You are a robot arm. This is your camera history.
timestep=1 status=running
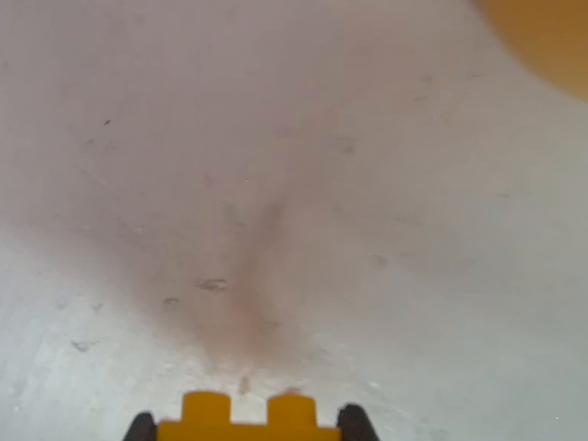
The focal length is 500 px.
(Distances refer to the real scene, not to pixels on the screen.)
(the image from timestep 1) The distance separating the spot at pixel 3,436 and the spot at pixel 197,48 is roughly 4 inches.
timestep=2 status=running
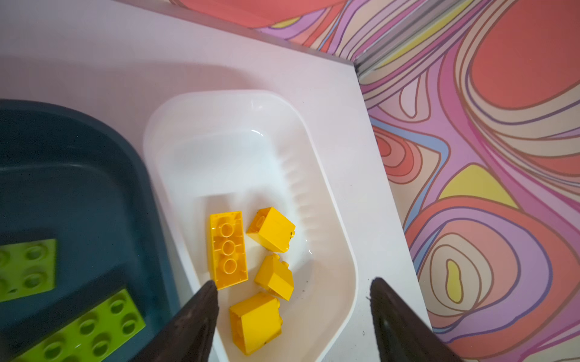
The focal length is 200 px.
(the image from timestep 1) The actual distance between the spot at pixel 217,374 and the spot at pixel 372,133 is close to 3 inches.
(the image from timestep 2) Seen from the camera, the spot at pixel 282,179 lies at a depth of 11 inches.
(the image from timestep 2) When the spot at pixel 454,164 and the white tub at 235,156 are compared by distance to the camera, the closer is the white tub at 235,156.
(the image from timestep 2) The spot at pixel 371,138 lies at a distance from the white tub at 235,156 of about 13 inches.
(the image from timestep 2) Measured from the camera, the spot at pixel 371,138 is 18 inches away.
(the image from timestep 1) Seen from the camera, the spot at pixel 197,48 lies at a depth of 5 inches.
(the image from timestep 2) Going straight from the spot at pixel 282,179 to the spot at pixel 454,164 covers 15 inches.
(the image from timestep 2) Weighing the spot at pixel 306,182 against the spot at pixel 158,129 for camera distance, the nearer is the spot at pixel 158,129.
